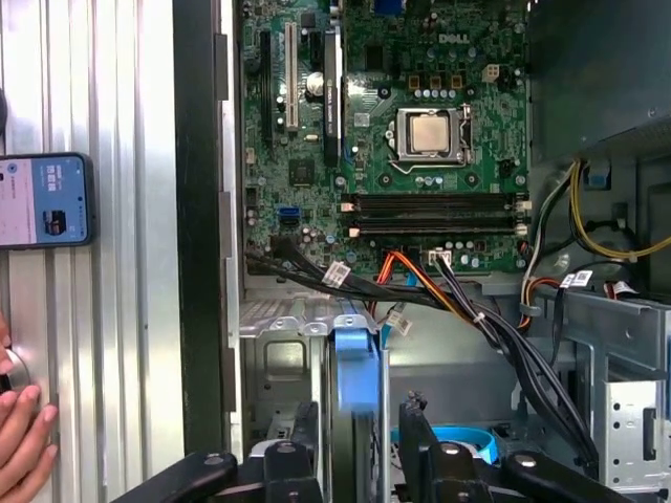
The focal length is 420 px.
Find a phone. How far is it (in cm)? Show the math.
Location: (45, 188)
Endpoints: (47, 154), (47, 246)
Span in pixels = 246 - 154 = 92 px
Real span ≈ 7.8 cm
Distance from the camera = focal length · real span / span in pixels = 420 · 7.8 / 92 = 35.6 cm
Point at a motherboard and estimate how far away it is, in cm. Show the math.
Location: (385, 131)
Endpoints: (244, 137), (526, 137)
Span in pixels = 526 - 244 = 282 px
Real span ≈ 24.5 cm
Distance from the camera = focal length · real span / span in pixels = 420 · 24.5 / 282 = 36.5 cm
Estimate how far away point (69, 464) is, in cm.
36.8
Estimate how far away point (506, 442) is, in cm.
35.8
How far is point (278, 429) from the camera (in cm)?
35.6
